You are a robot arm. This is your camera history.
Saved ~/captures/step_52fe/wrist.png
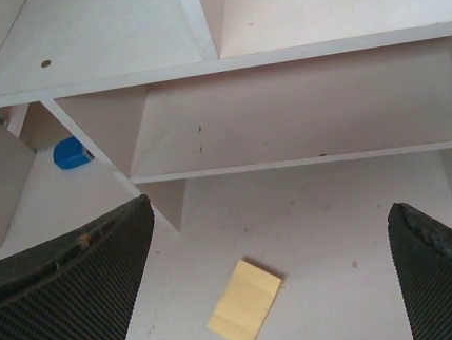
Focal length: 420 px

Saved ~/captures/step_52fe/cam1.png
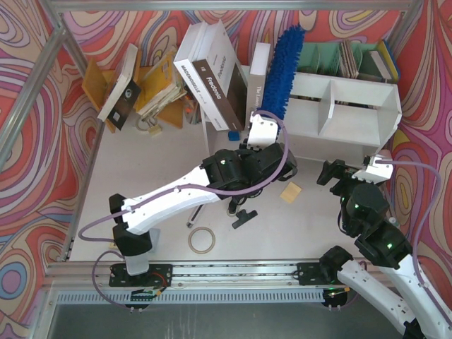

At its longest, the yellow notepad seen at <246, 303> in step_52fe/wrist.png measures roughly 8 centimeters.
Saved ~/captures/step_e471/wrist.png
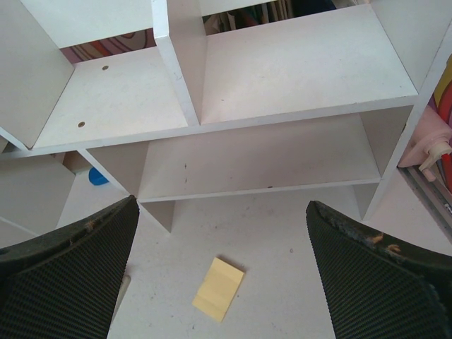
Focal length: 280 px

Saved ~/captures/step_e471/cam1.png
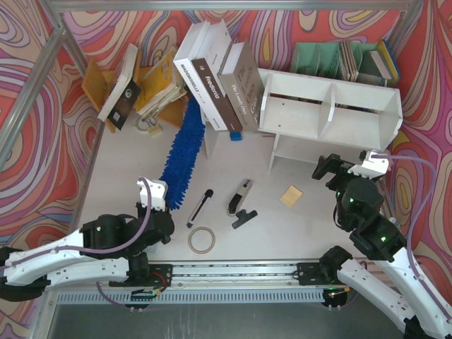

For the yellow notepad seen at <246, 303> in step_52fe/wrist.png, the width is 5 centimeters.
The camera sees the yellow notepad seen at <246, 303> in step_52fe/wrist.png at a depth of 42 centimeters.
